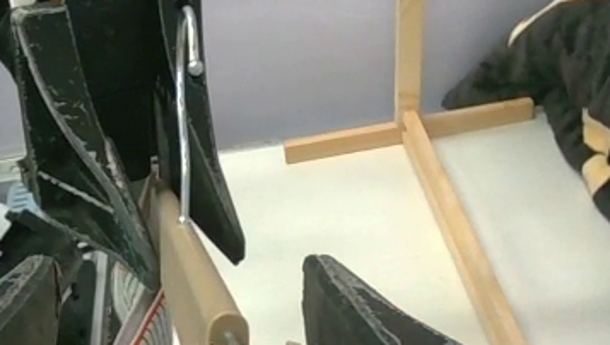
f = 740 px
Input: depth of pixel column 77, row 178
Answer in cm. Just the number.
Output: 31
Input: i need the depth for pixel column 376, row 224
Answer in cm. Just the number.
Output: 75
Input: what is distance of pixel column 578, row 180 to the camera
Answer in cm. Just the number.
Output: 78
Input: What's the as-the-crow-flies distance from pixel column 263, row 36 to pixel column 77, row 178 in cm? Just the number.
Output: 55
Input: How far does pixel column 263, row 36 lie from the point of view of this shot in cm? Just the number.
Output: 83
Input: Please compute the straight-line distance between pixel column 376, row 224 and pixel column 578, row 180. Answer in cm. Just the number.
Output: 20
